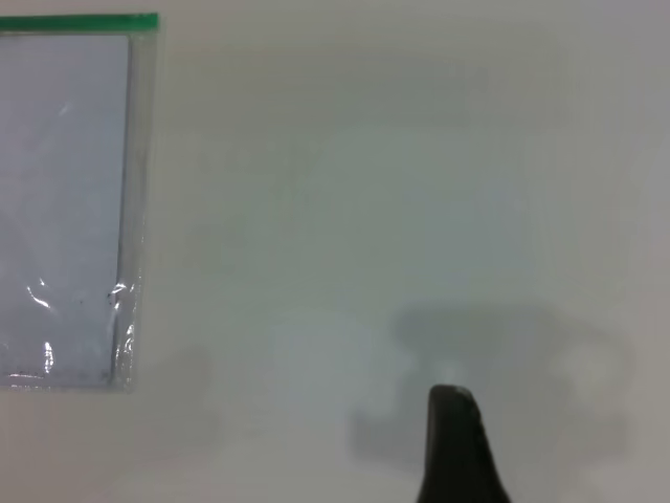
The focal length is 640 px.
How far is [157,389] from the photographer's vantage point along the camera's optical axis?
1.270ft

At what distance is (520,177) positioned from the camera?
0.399 meters

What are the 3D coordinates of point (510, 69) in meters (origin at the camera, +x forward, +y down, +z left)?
(0.410, -0.120, -0.116)

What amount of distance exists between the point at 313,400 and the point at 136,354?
11.2 cm

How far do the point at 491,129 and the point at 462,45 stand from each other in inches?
2.32

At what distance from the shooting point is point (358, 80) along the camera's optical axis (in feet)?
1.353

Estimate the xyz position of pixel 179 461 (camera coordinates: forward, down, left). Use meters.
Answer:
(0.380, 0.121, 0.089)

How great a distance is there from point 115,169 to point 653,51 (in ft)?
1.150

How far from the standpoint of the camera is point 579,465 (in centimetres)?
37.2

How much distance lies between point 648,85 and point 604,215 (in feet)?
0.294

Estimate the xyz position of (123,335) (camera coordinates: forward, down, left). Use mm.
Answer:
(392, 48, 126)

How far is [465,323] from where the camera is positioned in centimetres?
38.7

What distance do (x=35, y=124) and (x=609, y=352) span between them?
38.5 cm

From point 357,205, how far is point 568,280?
136 millimetres

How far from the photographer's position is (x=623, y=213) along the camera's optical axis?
0.394 m

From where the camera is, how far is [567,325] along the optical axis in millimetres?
385

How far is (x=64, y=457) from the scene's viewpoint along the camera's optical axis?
1.257ft

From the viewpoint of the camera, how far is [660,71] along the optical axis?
16.00 inches
